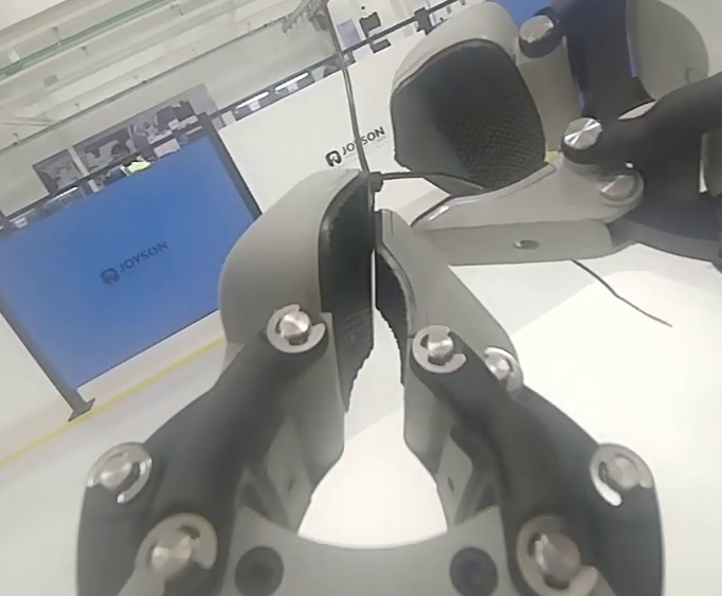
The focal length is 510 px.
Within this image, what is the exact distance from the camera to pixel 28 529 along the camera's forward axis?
7.459 feet

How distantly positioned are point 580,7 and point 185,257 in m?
3.07

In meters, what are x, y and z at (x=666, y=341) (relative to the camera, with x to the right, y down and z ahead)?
(0.308, 0.045, 0.508)

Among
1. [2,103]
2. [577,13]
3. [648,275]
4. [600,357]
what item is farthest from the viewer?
[2,103]

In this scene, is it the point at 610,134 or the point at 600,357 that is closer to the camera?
the point at 610,134

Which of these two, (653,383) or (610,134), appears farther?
(653,383)

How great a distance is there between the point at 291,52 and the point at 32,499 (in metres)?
5.80

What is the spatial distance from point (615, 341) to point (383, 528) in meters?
0.30

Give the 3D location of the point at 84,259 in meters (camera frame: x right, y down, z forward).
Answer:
(-1.558, -0.211, 2.860)

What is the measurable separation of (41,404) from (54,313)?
1.969ft

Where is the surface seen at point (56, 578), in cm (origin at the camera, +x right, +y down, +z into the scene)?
(-107.5, 98.9, 190.5)

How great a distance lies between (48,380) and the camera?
10.107ft

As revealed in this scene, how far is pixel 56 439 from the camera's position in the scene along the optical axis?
3.01m

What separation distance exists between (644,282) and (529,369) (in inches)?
7.13

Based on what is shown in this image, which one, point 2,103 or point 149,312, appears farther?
point 2,103

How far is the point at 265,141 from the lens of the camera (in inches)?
112.33

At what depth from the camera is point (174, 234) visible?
9.601ft

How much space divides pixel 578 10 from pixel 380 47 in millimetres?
3132

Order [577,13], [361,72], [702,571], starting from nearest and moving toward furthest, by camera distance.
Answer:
[577,13]
[702,571]
[361,72]

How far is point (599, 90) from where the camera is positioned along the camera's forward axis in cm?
13.3

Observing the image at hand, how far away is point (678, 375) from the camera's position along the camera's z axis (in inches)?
18.45

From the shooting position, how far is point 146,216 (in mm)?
2857

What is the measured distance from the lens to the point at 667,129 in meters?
0.10
